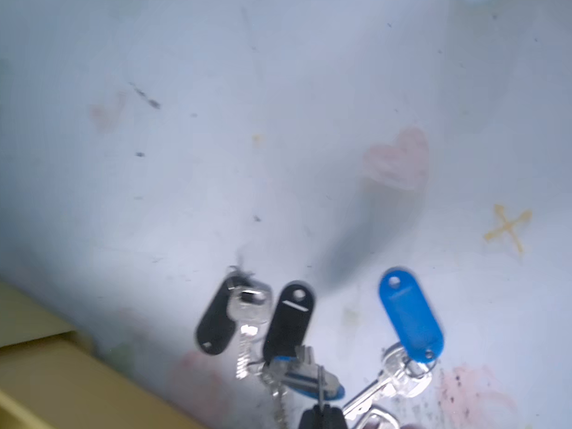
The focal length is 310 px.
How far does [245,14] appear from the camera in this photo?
0.212 meters

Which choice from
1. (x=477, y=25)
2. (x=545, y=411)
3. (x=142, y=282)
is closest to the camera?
(x=545, y=411)

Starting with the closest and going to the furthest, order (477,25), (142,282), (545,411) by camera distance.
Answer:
1. (545,411)
2. (477,25)
3. (142,282)

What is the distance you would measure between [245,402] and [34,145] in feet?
0.737

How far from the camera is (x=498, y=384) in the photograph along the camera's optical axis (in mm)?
147

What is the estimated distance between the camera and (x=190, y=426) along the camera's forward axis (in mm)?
176

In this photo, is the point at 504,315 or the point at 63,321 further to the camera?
the point at 63,321

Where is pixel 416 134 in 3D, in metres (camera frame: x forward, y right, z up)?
(0.175, 0.075, 0.041)

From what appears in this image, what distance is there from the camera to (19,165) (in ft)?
0.810

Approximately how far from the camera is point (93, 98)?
23.6cm

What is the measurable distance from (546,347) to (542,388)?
0.020m

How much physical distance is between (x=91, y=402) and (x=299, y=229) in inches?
5.47

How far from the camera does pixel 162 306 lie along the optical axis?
0.669ft

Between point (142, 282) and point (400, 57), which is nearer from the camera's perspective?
point (400, 57)

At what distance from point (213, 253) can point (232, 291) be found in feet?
0.087

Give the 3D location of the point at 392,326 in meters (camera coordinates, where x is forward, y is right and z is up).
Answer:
(0.165, 0.060, -0.059)

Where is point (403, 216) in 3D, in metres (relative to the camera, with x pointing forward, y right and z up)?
(0.171, 0.067, -0.001)

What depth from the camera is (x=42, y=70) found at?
0.251m

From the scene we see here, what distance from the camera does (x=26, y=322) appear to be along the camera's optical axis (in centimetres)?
19.5

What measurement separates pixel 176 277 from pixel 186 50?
0.455 ft

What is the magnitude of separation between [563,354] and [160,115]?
26.9 centimetres

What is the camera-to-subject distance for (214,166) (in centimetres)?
20.5

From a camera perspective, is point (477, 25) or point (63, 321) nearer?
point (477, 25)
